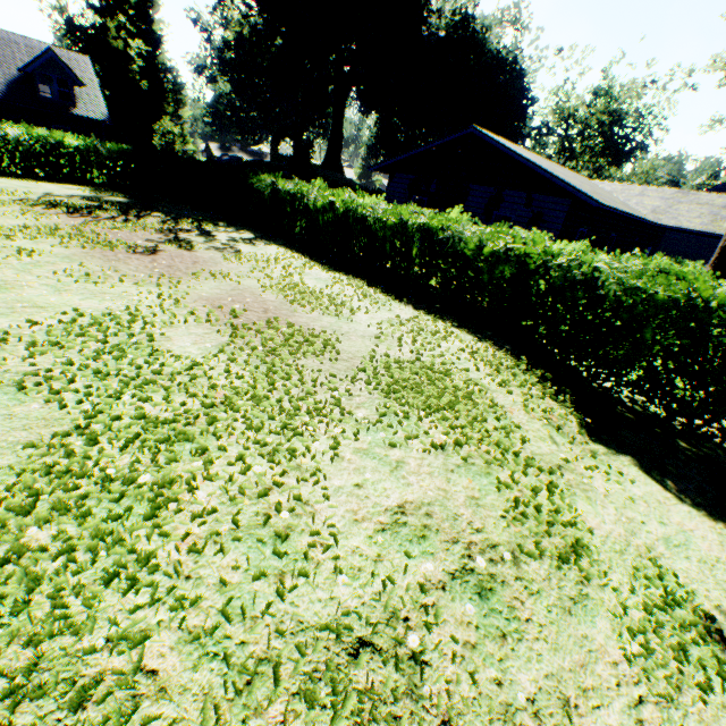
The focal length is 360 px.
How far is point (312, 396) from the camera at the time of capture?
494 centimetres

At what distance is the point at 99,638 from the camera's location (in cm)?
223

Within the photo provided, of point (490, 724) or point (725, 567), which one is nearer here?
point (490, 724)

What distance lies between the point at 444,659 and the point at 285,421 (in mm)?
2701

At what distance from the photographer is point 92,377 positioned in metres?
4.70

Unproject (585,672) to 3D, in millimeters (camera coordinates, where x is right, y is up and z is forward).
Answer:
(2003, -2778, 3262)

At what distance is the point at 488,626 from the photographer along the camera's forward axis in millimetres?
3102

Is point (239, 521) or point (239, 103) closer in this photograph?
point (239, 521)

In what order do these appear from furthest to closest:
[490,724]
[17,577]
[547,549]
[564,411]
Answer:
[564,411] > [547,549] > [490,724] > [17,577]

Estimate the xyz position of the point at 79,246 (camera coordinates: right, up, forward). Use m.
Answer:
(-7.58, 3.11, 9.72)

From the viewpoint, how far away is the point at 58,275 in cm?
786

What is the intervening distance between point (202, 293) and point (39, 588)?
22.0 feet

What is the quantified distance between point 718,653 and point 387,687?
12.2 feet

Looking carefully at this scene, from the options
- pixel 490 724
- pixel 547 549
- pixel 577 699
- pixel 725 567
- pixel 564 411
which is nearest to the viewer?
pixel 490 724

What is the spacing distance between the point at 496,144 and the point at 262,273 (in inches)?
479

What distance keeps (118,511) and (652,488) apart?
7.38 meters

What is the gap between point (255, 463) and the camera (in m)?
3.65

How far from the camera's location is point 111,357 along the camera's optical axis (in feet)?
17.0

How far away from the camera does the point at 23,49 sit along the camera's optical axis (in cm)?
2584

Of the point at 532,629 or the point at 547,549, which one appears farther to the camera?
the point at 547,549

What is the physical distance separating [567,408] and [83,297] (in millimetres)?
9564

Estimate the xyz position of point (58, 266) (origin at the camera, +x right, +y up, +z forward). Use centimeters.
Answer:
(-697, 222, 831)

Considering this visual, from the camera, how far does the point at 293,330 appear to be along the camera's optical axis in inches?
270
